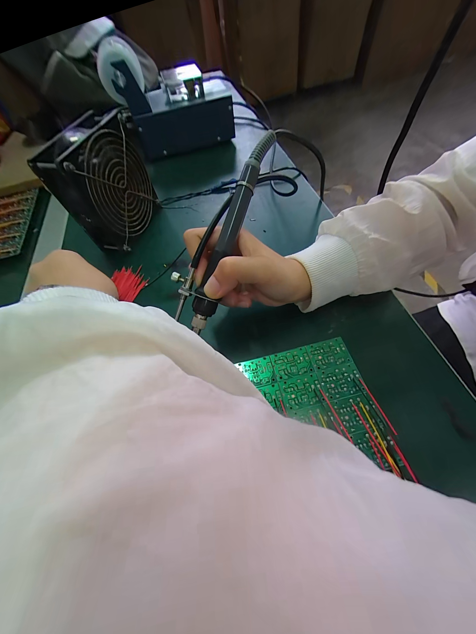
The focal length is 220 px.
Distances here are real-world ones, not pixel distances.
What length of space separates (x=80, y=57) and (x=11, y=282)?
0.48m

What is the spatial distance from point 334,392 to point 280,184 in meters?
0.34

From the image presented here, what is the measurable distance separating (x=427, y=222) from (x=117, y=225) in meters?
0.34

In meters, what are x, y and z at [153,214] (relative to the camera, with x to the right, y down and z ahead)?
(-0.133, -0.162, 0.342)

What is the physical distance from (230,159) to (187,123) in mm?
103

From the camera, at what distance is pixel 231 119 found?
0.43 meters

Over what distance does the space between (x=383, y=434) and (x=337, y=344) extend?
0.246 feet

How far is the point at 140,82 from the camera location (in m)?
0.34

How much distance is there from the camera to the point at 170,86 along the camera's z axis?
1.305ft

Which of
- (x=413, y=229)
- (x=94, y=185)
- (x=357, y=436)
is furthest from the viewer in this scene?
(x=94, y=185)

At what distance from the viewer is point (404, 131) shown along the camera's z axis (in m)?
0.18

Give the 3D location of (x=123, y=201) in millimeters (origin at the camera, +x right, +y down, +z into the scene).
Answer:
(-148, -150, 280)

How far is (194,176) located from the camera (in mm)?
500

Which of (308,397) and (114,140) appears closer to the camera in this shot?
(308,397)

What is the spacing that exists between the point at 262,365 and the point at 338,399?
2.67 inches

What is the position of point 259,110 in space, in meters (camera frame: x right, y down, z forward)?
(0.057, -0.548, 0.576)

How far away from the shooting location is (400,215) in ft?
0.68

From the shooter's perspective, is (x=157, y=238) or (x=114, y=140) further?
(x=157, y=238)

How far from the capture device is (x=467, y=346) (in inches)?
12.42

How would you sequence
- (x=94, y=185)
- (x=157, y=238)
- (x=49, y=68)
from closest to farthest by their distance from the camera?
(x=94, y=185)
(x=157, y=238)
(x=49, y=68)

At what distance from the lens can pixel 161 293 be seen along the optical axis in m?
0.27

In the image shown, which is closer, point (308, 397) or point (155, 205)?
point (308, 397)

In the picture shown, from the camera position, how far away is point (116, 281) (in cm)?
27.9
